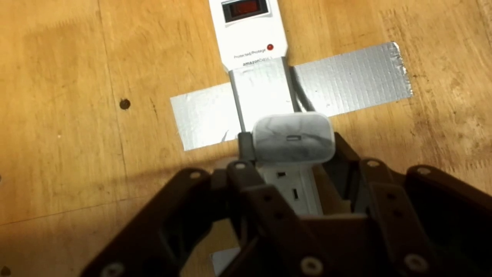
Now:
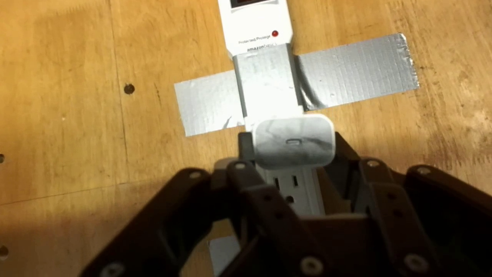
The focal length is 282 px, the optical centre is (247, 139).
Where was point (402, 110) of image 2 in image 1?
[396, 118]
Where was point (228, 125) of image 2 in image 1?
[226, 138]
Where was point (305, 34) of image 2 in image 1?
[299, 44]
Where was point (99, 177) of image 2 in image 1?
[99, 194]
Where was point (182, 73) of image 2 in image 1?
[178, 87]
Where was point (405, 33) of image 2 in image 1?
[397, 42]
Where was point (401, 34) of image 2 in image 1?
[394, 43]
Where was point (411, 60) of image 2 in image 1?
[404, 68]
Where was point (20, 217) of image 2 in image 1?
[21, 237]
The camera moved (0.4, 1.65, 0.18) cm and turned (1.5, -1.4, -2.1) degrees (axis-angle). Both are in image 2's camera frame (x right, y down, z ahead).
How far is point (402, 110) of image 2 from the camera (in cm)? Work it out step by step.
Same point in image 1: (396, 118)
Lens distortion: small
With the camera's turn undone = (396, 118) rotated by (-1.5, 1.4, 2.1) degrees = (405, 131)
Disparity in y = 131 - 110 = 21 px
Pixels from centre = 131 - 139 = -8 px
Depth = (focal length · move down - pixels from centre · move ahead) / disparity = (282 · 1.65 - (-8) · 0.18) / 21 = (465.3 - (-1.44)) / 21 = 466.74 / 21 = 22.2 cm
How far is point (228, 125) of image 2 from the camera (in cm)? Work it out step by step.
Same point in image 1: (226, 138)
Lens distortion: small
With the camera's turn undone = (226, 138) rotated by (-1.5, 1.4, 2.1) degrees = (233, 145)
Disparity in y = 145 - 125 = 20 px
Pixels from centre = 145 - 139 = 6 px
Depth = (focal length · move down - pixels from centre · move ahead) / disparity = (282 · 1.65 - 6 · 0.18) / 20 = (465.3 - 1.08) / 20 = 464.22 / 20 = 23.2 cm
